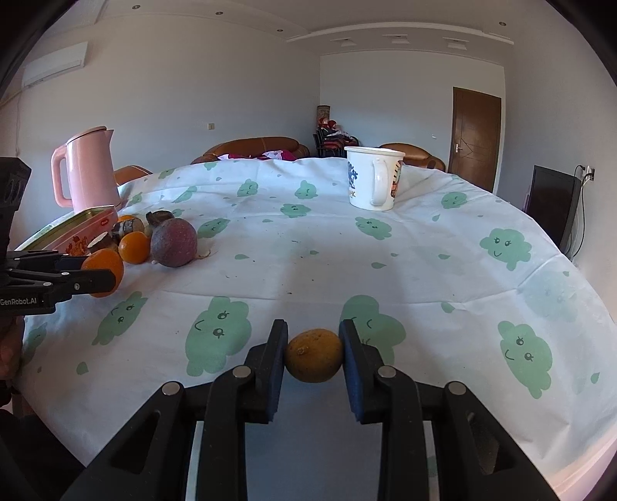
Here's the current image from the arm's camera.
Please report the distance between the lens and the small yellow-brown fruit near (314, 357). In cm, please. 9.4 centimeters
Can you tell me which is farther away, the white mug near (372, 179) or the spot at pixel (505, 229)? the white mug near (372, 179)
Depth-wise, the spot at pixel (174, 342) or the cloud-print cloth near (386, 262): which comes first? the spot at pixel (174, 342)
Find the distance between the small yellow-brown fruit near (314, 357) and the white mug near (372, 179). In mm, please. 295 millimeters
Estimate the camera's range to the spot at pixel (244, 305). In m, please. 0.162 meters
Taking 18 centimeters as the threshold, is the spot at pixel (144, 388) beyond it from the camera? no
